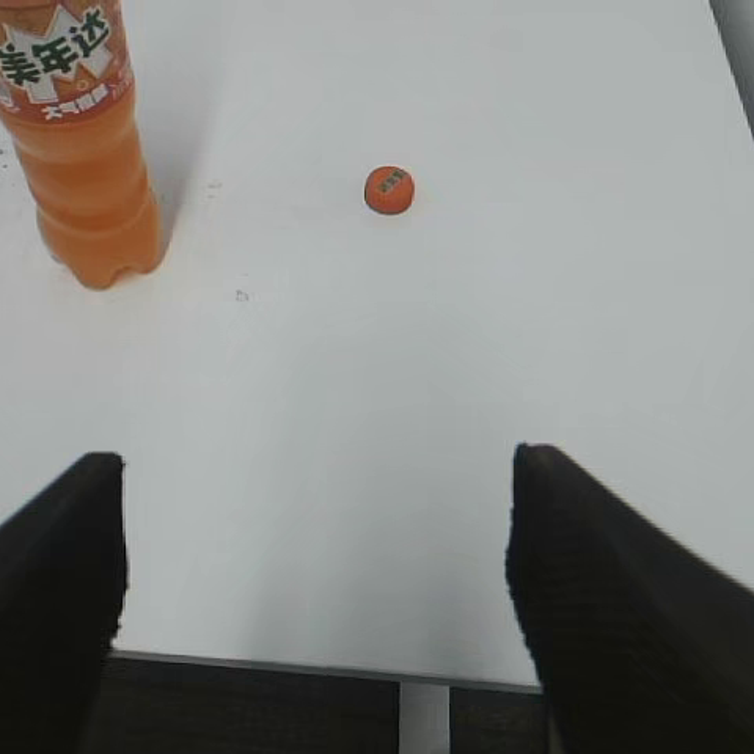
Question: left or right of the gripper, the bottle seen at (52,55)?
Answer: left

Question: Which vertical adjustment, up or down in the camera picture, aims the jaws straight at the bottle?
Answer: up

Question: From the fingertips, how far forward (along the gripper axis) is the bottle in millimetres?
Answer: 220

